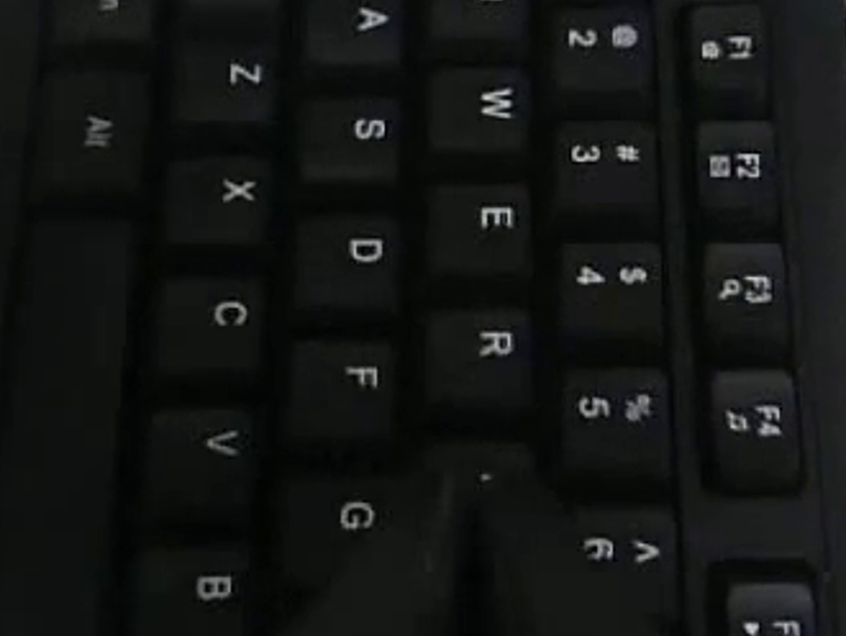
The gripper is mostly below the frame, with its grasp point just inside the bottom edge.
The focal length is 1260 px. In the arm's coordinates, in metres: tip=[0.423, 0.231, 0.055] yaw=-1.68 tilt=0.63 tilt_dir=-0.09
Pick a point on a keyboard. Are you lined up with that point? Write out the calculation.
Keyboard: pixel (388, 132)
Going straight down, the gripper lands at: (457, 629)
Error right in the image ~ -0.012 m
Error up in the image ~ 0.070 m
Image right, in the arm's axes = (cos(yaw), sin(yaw)) = (cos(-1.68), sin(-1.68)) = (-0.109, -0.994)
Image up, in the arm's axes = (-sin(yaw), cos(yaw)) = (0.994, -0.109)
Move = error right * image right + error up * image up = -0.012 * (-0.109, -0.994) + 0.070 * (0.994, -0.109) = (0.071, 0.004) m
New position = tip + move = (0.423, 0.231) + (0.071, 0.004) = (0.494, 0.235) m
Distance to move = sqrt(0.071**2 + 0.004**2) = 0.071 m
Lined up (within 0.02 m)? 0.071 >= 0.02, so no
